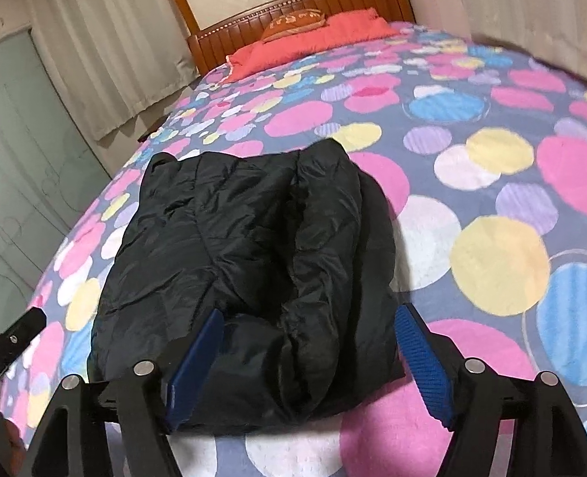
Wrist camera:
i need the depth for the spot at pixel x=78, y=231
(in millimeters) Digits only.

636

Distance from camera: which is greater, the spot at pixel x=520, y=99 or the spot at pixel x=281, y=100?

spot at pixel x=281, y=100

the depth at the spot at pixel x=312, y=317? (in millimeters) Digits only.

162

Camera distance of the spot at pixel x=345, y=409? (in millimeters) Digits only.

165

